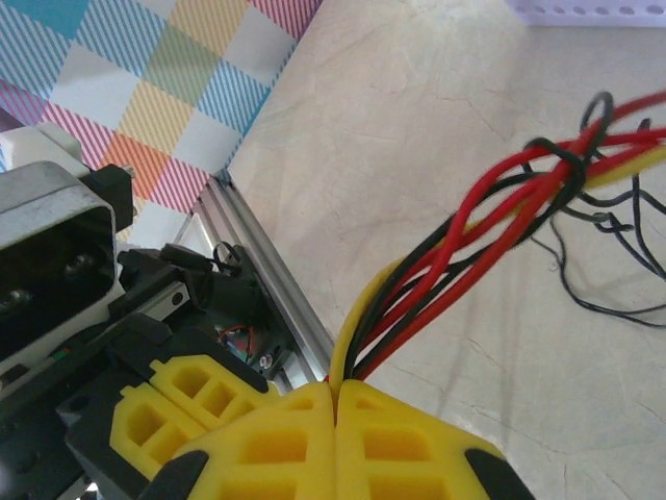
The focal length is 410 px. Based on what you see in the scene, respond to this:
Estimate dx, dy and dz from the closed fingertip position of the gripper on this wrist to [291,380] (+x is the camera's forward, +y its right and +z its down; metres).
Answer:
(0.303, -0.037, 0.090)

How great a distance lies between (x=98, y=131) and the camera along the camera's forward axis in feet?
1.963

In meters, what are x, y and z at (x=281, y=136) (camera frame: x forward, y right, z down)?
(0.562, -0.064, -0.157)

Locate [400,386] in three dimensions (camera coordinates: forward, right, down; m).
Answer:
(0.305, 0.054, 0.101)

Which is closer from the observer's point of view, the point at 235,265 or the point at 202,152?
the point at 235,265

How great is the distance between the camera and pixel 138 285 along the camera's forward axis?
17.4 centimetres

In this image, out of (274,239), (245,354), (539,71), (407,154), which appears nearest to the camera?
(539,71)

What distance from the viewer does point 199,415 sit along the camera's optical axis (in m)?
0.127

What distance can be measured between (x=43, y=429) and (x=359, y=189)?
328 millimetres

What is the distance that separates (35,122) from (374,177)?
48.8cm

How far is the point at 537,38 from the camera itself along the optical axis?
12.03 inches

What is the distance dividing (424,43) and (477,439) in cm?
41.4

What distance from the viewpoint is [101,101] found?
1.904 ft

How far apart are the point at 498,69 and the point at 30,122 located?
23.37 inches

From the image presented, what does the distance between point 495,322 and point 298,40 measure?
22.49 inches

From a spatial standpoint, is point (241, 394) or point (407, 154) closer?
point (241, 394)

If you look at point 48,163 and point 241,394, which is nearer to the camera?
point 48,163

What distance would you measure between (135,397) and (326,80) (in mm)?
474

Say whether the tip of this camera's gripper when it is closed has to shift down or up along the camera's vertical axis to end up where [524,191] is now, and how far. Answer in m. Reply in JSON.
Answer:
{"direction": "up", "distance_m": 0.050}

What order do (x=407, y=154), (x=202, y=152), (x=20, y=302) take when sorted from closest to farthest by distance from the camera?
(x=20, y=302), (x=407, y=154), (x=202, y=152)

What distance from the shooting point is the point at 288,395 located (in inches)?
3.29

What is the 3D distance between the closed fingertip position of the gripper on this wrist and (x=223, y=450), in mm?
34

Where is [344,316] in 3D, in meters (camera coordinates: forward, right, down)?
(0.370, 0.015, 0.058)

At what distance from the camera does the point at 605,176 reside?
9.7cm

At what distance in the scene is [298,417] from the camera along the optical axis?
74 mm

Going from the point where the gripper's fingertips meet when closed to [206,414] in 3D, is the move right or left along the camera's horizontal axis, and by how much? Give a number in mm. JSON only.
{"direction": "left", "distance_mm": 40}

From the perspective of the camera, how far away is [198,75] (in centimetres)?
61.8
